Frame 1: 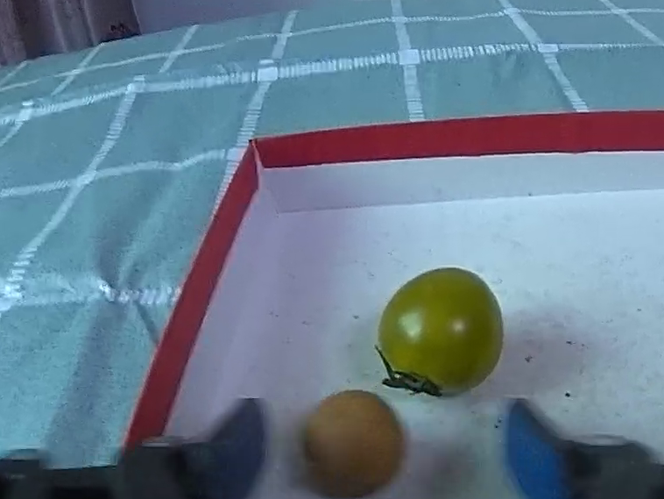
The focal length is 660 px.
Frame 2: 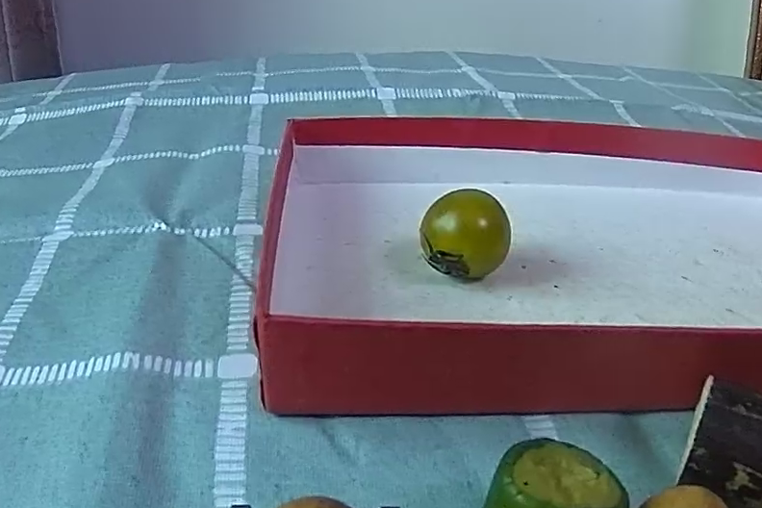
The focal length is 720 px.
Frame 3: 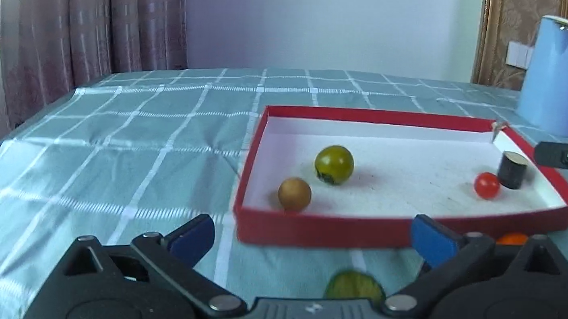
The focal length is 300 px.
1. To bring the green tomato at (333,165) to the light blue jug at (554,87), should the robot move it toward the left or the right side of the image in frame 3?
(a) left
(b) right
(b) right
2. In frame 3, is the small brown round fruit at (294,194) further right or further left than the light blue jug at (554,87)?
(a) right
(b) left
(b) left
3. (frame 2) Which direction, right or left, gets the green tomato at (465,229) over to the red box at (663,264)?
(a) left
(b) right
(b) right
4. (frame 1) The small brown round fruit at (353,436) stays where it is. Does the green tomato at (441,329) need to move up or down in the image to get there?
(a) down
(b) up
(a) down
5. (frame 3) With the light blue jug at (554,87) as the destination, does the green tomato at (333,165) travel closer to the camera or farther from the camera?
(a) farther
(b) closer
(a) farther
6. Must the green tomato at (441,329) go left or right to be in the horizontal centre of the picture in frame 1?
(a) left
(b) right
(a) left
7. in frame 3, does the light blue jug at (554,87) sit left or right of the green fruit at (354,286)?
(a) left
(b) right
(b) right
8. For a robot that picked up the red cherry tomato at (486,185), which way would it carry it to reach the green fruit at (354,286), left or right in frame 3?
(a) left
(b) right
(a) left
